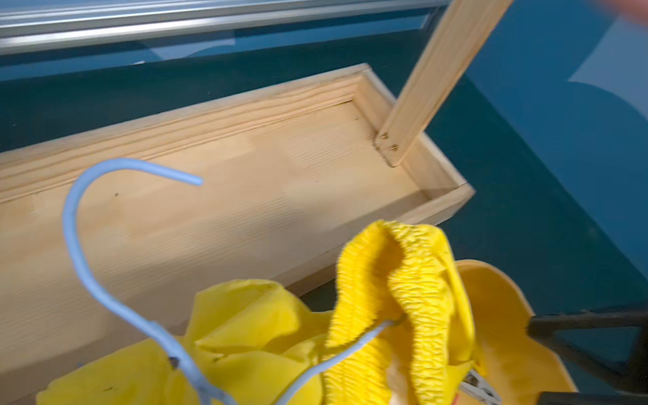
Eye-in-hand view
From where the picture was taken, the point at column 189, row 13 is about 43.9 centimetres away.
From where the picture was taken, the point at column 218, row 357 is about 16.2 centimetres away.
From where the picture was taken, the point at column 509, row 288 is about 36.8 centimetres away.
